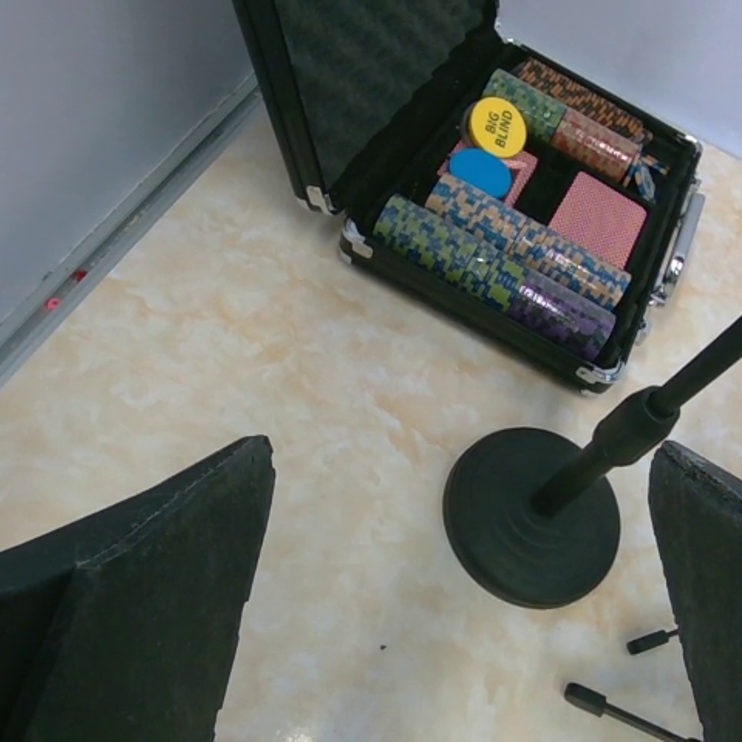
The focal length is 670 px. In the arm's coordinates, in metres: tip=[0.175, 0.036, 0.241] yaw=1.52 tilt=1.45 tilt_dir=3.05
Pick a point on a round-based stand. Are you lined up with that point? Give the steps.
Round-based stand: at (537, 557)
Where the gripper would land if lowered vertically: (325, 648)
Offset right in the picture ≈ 0.113 m
Offset up in the picture ≈ 0.052 m
Picture right, in the arm's axes = (cos(yaw), sin(yaw)) = (cos(1.52), sin(1.52)) = (0.051, 0.999)
Picture up, in the arm's axes = (-sin(yaw), cos(yaw)) = (-0.999, 0.051)
Move = offset right * picture right + offset up * picture up = 0.113 * (0.051, 0.999) + 0.052 * (-0.999, 0.051) = (-0.046, 0.116) m
Target = tip + move = (0.175, 0.036) + (-0.046, 0.116) = (0.129, 0.152) m
Distance to move = sqrt((-0.046)^2 + 0.116^2) = 0.125 m
Lined up (within 0.02 m)? 0.125 >= 0.02, so no
